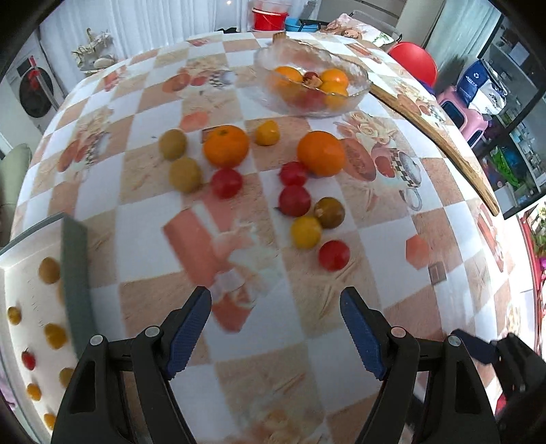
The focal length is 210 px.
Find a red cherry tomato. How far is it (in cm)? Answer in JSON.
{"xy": [334, 255], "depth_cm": 13.2}
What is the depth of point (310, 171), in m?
0.15
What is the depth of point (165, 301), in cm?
12.6
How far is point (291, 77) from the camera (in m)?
0.17
